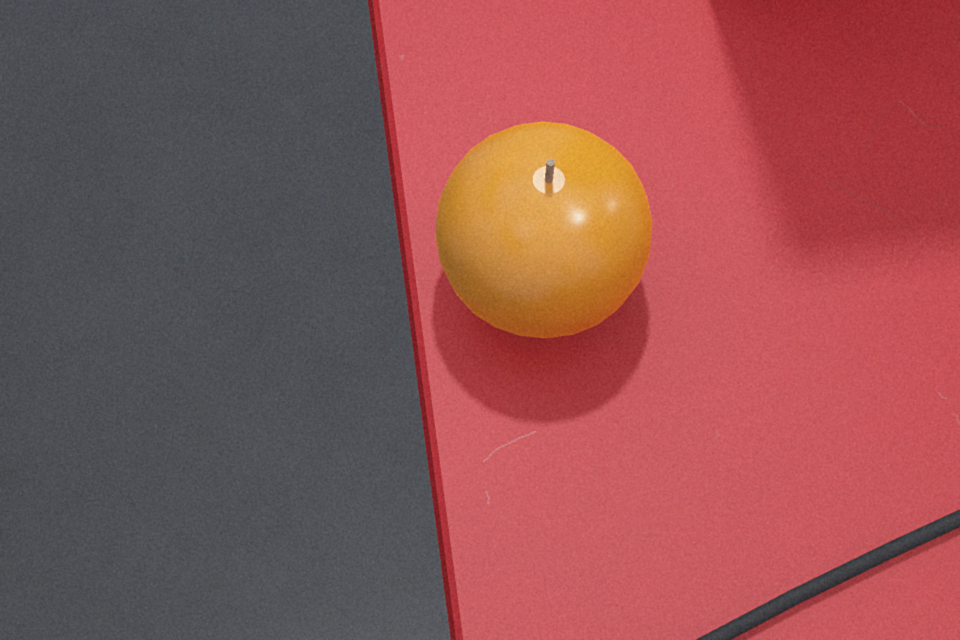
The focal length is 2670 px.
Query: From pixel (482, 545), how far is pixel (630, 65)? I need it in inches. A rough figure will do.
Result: 7
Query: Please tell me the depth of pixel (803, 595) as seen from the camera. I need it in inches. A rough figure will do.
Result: 31
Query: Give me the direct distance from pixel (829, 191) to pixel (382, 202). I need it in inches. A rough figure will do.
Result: 35
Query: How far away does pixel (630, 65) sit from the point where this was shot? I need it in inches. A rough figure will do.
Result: 34
